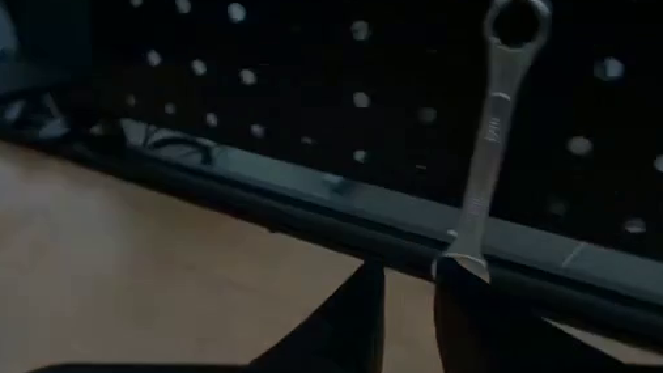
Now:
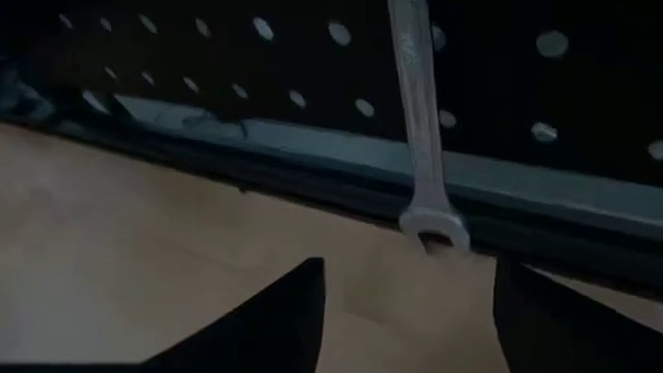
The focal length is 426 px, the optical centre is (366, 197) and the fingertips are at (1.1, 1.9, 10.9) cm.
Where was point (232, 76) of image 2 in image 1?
[308, 131]
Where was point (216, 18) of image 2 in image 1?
[318, 84]
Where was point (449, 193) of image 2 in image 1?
[482, 245]
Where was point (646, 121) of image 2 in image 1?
[629, 206]
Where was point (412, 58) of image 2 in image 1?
[495, 139]
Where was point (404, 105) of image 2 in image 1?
[470, 173]
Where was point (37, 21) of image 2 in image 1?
[123, 53]
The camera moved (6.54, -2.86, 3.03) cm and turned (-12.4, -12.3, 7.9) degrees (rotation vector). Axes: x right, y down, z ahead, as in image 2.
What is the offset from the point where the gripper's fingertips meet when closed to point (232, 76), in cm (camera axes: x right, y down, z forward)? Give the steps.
In image 1: (308, 131)
Lens distortion: small
Corrected for the turn = (308, 131) rotated by (12.4, 12.3, -7.9) degrees = (384, 36)
Disparity in x = 384 - 232 = 152 px
Pixels from centre = 384 - 366 = 18 px
Depth = (focal length × move right - pixels from centre × move ahead) / disparity = (426 × 6.54 - 18 × 3.03) / 152 = (2786.04 - 54.54) / 152 = 2731.5 / 152 = 18.0 cm
Right of the camera = (x - centre x) × depth / focal length = (232 - 366) × 18.0 / 426 = -5.7 cm
Down from the camera = (y - centre y) × depth / focal length = (76 - 197) × 18.0 / 426 = -5.1 cm
Offset = (right, down, depth) - fingertips = (-5.7, -5.1, 18.0) - (1.1, 1.9, 10.9) = (-6.8, -7.0, 7.1) cm
Between the fingers? no
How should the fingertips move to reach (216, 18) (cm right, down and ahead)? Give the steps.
In image 1: (318, 84)
Lens distortion: small
Corrected for the turn = (318, 84) rotated by (12.4, 12.3, -7.9) degrees = (387, -19)
Disparity in x = 387 - 216 = 171 px
Pixels from centre = 387 - 366 = 21 px
Depth = (focal length × move right - pixels from centre × move ahead) / disparity = (426 × 6.54 - 21 × 3.03) / 171 = (2786.04 - 63.63) / 171 = 2722.41 / 171 = 15.9 cm
Right of the camera = (x - centre x) × depth / focal length = (216 - 366) × 15.9 / 426 = -5.6 cm
Down from the camera = (y - centre y) × depth / focal length = (18 - 197) × 15.9 / 426 = -6.7 cm
Offset = (right, down, depth) - fingertips = (-5.6, -6.7, 15.9) - (1.1, 1.9, 10.9) = (-6.7, -8.6, 5.0) cm
Between the fingers? no
